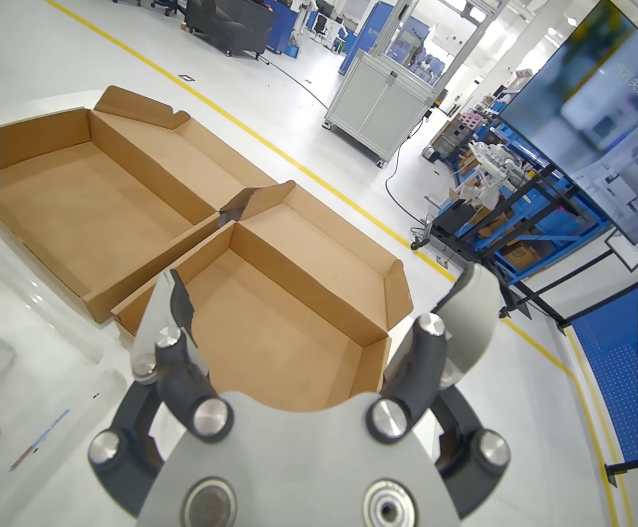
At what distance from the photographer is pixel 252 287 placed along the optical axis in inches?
16.16

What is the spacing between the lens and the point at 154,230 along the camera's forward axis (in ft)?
1.286

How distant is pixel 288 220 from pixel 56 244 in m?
0.367

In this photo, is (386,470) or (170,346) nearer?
(386,470)

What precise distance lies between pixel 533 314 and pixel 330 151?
8.275 feet

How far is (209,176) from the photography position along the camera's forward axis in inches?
19.02

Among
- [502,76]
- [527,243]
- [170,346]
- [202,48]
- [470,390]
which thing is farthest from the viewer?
[502,76]

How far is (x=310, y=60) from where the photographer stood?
4.303 m

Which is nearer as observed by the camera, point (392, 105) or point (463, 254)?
point (463, 254)

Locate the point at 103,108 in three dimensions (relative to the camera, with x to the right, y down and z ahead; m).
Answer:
(-0.376, -0.264, 0.416)

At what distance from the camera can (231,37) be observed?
8.533 ft

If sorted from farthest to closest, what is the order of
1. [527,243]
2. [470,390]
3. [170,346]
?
[527,243] → [470,390] → [170,346]

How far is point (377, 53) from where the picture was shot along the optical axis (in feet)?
6.734

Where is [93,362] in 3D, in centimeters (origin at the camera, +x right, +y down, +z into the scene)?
(-25.3, 13.0, 26.8)

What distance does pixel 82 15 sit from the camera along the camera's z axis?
79.67 inches

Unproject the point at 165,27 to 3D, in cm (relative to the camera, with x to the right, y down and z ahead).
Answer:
(-166.9, -261.5, 258.9)

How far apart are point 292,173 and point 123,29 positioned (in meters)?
2.367

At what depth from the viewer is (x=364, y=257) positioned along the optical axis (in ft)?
1.866

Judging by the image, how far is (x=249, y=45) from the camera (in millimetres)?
2841

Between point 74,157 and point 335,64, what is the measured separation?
5.911m

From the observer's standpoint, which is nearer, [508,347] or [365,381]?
[365,381]

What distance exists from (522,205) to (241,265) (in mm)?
2053

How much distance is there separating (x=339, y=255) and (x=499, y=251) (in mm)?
2085
